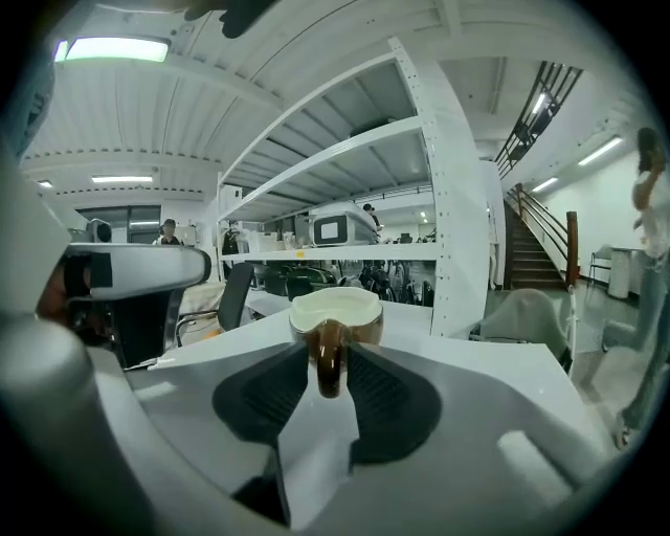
| handle (x, y) | (327, 367) |
| point (424, 257) depth (from camera) | 0.420 metres. |
| point (226, 349) camera range | 0.177 metres. |
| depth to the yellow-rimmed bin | Not in frame. |
